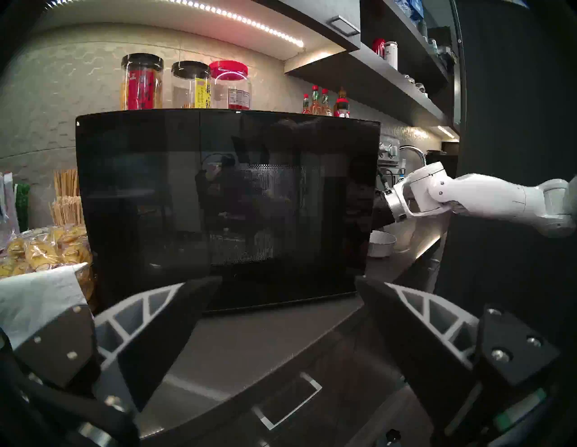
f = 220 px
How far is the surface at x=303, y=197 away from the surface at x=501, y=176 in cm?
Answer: 70.8
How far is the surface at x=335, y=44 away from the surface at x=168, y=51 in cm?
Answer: 53.9
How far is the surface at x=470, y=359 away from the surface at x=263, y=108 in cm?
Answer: 93.8
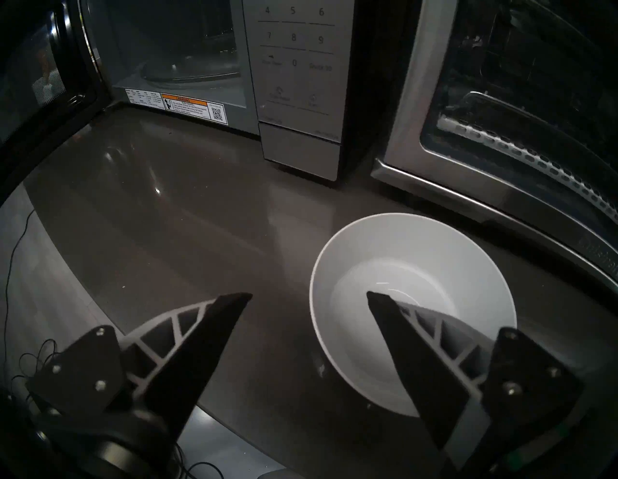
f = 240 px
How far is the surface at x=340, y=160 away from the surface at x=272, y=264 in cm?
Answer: 10.7
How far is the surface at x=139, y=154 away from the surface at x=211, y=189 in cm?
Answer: 14.5
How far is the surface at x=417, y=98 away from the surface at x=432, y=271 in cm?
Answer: 12.0
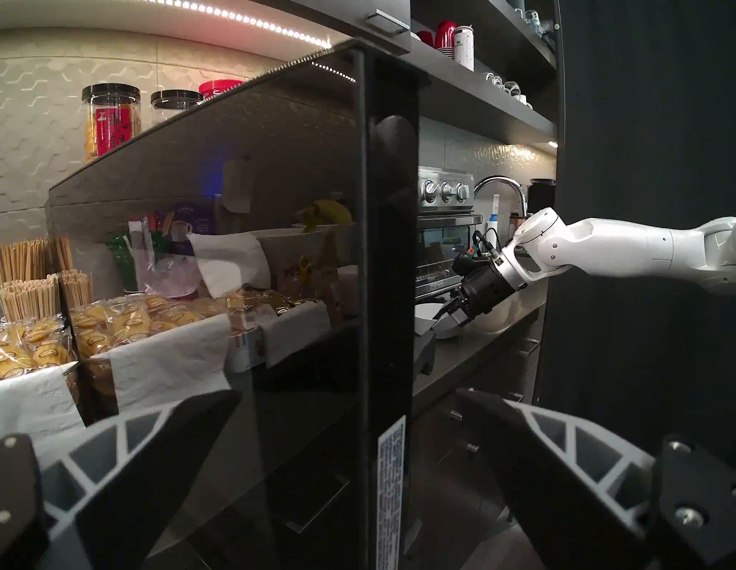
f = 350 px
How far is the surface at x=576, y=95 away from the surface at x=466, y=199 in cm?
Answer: 35.4
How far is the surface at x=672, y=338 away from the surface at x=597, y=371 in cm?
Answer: 20.2
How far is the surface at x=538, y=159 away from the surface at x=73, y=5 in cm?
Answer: 278.4
